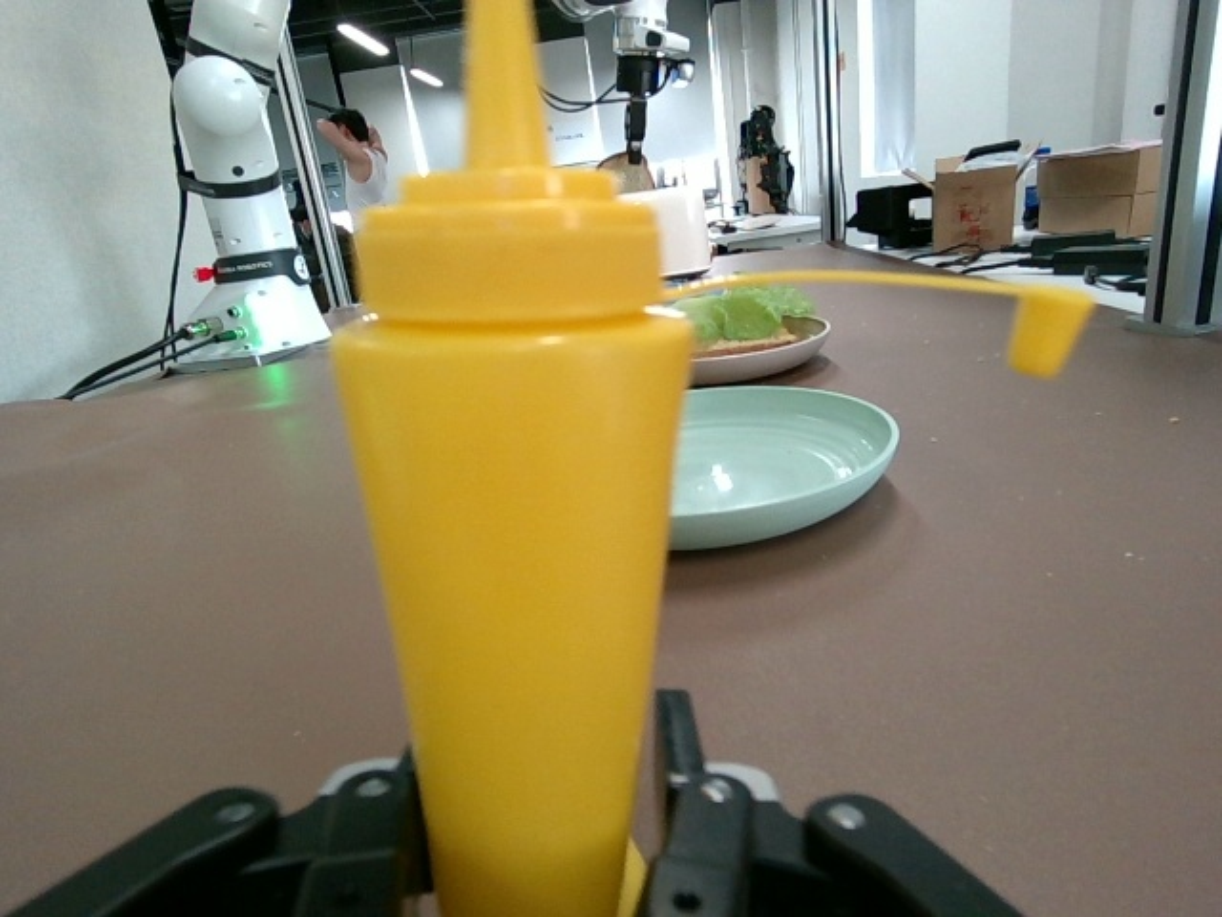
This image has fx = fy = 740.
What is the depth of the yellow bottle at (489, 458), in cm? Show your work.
True size ~ 3.5 cm
Opposite edges: (356, 458), (674, 458)
Size in the image = 674 - 356 = 318 px
Distance from the camera = focal length * true size / size in the image = 740 * 3.5 / 318 = 8.1 cm
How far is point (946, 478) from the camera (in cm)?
36.0
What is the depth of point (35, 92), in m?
1.14
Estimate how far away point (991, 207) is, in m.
1.27
